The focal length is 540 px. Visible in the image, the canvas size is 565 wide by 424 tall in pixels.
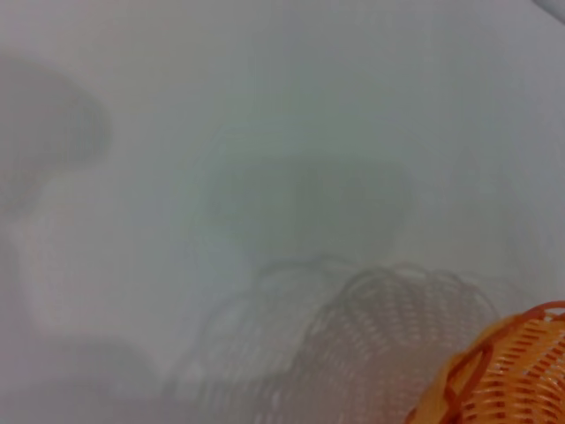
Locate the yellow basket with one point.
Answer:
[508,375]

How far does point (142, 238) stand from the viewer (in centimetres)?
18.9

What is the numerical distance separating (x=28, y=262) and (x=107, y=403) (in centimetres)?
5.1

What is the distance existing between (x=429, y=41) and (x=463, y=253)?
0.405 ft

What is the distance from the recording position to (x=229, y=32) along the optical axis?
22.6 cm

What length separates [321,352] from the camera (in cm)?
22.8

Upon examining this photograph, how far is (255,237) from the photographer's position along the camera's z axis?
0.718 ft

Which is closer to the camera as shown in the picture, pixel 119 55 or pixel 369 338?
pixel 119 55

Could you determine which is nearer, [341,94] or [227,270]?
[227,270]

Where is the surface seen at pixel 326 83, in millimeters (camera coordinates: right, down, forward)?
(24, -62, 257)

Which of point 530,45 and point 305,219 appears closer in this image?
point 305,219

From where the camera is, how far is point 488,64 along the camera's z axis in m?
0.35

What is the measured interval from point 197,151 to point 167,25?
0.163 feet

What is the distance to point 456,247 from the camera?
297 millimetres

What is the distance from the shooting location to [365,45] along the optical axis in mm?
279

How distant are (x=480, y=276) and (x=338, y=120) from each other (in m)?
0.13

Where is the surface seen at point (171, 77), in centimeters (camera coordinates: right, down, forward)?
(-4.0, -5.2, 20.6)

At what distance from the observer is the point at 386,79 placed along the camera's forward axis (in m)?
0.28
